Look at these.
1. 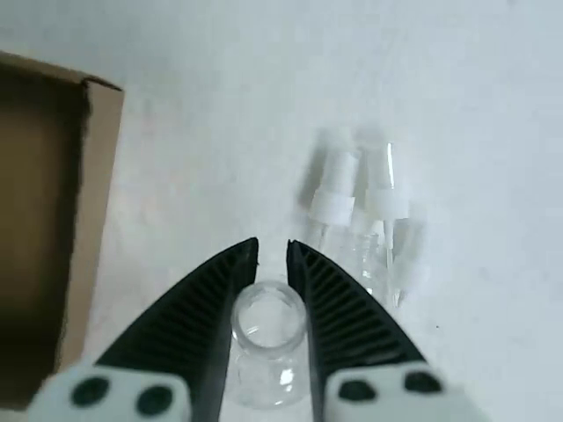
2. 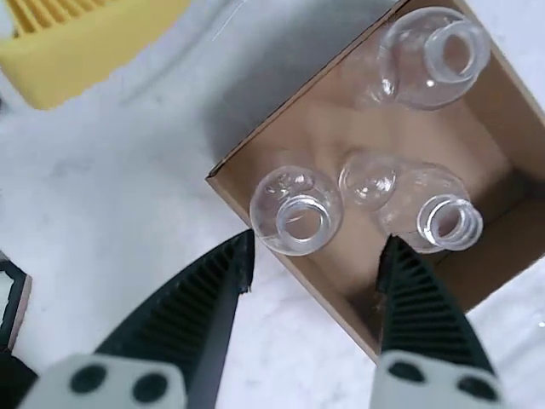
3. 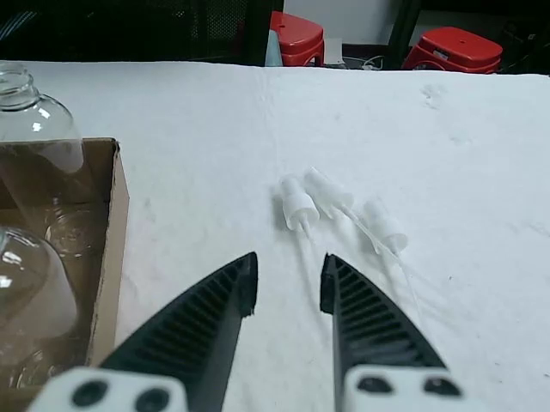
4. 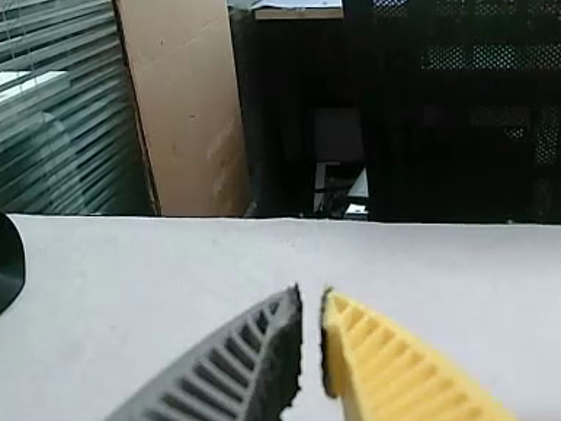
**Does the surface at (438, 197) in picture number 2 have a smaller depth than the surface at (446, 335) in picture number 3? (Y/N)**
Y

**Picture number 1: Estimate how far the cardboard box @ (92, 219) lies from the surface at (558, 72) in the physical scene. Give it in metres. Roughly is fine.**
0.26

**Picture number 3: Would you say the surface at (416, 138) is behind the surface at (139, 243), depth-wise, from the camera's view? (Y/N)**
Y

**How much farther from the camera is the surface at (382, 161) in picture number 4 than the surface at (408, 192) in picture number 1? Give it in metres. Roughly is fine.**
0.48

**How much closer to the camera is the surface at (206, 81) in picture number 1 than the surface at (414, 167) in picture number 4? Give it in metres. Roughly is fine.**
0.49

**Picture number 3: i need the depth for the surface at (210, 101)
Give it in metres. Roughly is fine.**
0.43

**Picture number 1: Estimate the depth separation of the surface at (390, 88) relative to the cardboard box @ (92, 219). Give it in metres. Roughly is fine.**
0.03

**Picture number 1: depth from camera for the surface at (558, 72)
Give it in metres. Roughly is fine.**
0.23

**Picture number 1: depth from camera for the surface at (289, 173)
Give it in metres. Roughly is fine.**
0.22

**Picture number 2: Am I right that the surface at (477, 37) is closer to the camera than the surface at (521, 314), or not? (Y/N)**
Y

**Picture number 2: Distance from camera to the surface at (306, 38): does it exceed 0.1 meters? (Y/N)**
Y

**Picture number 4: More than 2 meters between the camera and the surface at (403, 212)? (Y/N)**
N

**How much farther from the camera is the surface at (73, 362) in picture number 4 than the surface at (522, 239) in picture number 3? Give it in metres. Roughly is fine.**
0.05

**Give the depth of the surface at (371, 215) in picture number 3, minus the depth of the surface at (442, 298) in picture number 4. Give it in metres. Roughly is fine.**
-0.08

